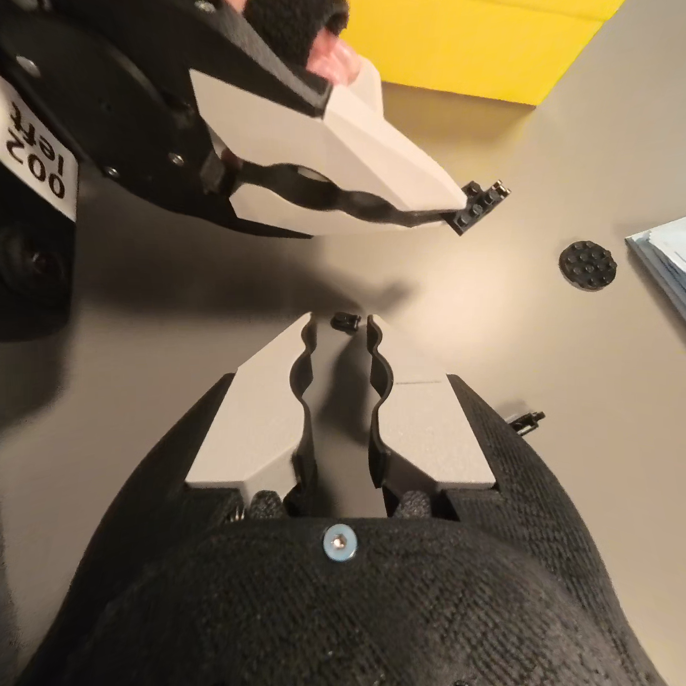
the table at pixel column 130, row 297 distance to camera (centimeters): 15.4
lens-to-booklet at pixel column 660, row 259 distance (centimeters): 17.5
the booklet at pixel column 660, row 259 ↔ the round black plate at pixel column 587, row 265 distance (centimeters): 4.6
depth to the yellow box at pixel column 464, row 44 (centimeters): 18.3
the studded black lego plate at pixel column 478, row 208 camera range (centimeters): 12.3
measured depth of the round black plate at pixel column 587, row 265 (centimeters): 17.3
